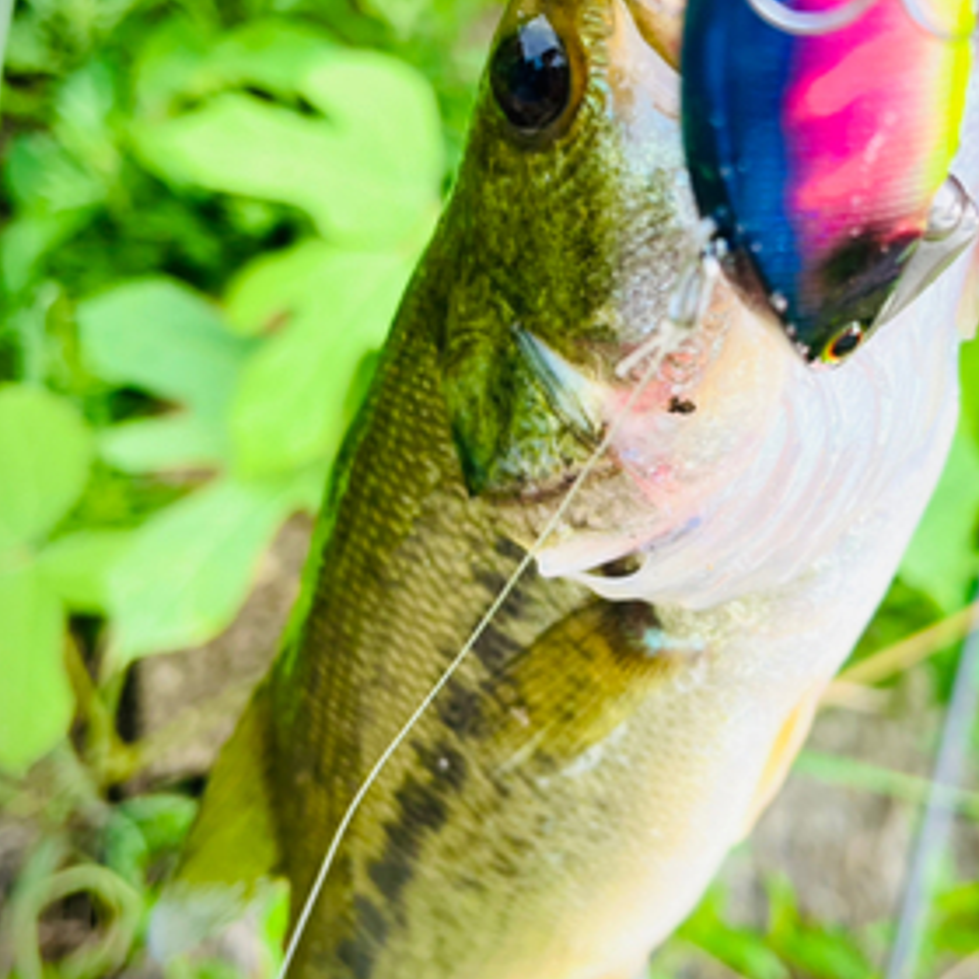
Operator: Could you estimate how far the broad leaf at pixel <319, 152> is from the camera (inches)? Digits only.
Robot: 9.1
